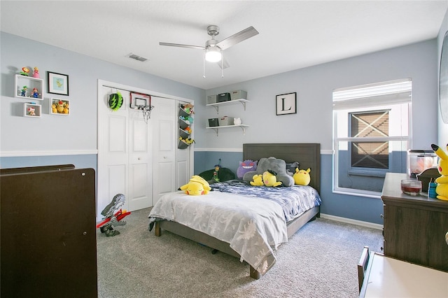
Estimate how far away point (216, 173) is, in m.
4.543
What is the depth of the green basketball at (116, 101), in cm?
351.8
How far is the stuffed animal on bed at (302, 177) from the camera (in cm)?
351.2
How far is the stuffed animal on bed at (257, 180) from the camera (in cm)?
346.7
